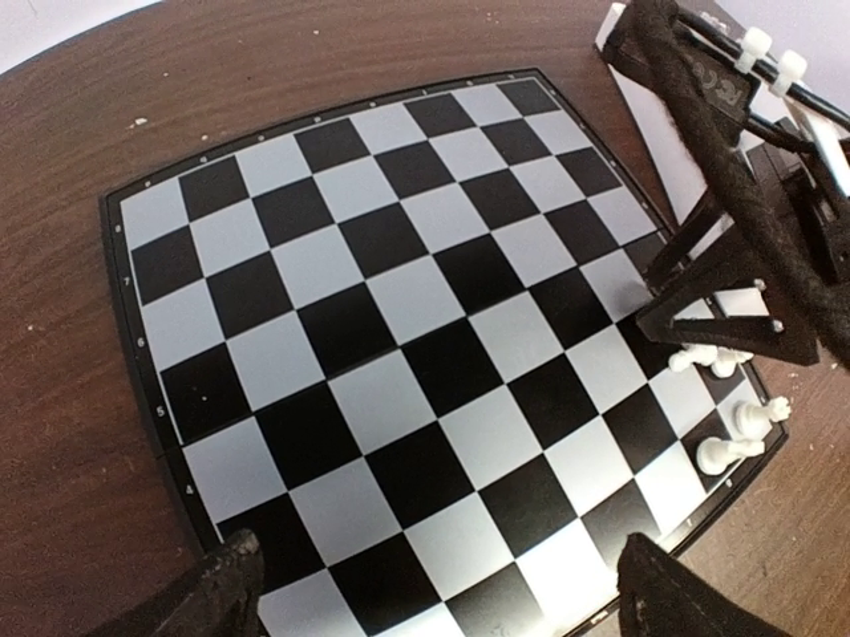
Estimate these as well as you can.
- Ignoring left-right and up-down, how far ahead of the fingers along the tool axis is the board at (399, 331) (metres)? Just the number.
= 0.100
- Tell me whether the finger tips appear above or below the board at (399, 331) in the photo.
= below
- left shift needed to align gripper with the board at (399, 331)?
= yes
